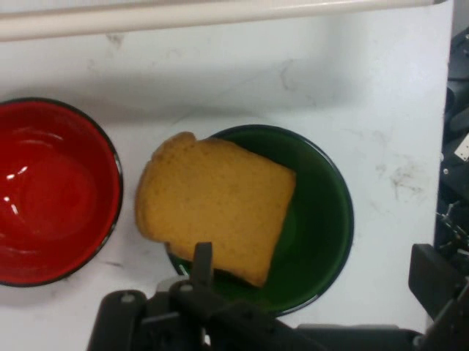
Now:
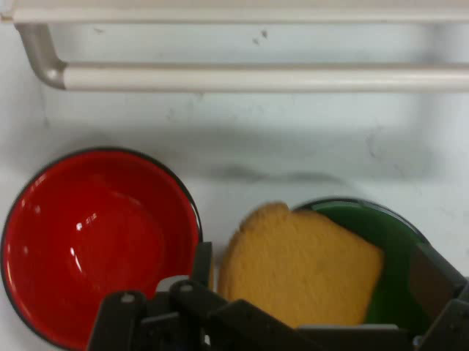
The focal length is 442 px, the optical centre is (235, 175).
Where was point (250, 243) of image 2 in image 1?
[160, 171]
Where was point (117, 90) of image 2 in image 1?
[15, 35]
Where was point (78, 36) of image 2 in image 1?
out of view
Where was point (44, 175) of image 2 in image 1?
out of view
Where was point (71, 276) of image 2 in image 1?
[8, 224]
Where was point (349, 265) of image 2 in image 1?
[262, 186]
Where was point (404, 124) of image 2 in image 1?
[313, 55]
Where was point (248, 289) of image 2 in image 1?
[163, 212]
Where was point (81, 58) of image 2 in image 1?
out of view
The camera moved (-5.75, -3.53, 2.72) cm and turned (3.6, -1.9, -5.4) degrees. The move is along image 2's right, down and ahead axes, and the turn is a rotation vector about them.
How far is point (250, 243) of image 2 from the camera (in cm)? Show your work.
In image 1: (160, 171)
Lens distortion: small
Without the rotation = (160, 171) rotated by (-3.6, 1.9, 5.4) degrees = (174, 192)
Parallax in x = 174 - 250 = -76 px
Pixels from centre = 174 - 235 = -61 px
Depth = (focal length · move right - pixels from centre · move ahead) / parallax = (442 · (-5.75) - (-61) · 2.72) / (-76) = (-2541.5 - (-165.92)) / (-76) = -2375.58 / (-76) = 31.3 cm
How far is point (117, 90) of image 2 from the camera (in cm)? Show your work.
In image 1: (15, 35)
Lens distortion: small
Without the rotation = (15, 35) rotated by (-3.6, 1.9, 5.4) degrees = (49, 48)
Parallax in x = 49 - 117 = -68 px
Pixels from centre = 49 - 235 = -186 px
Depth = (focal length · move right - pixels from centre · move ahead) / parallax = (442 · (-5.75) - (-186) · 2.72) / (-68) = (-2541.5 - (-505.92)) / (-68) = -2035.58 / (-68) = 29.9 cm
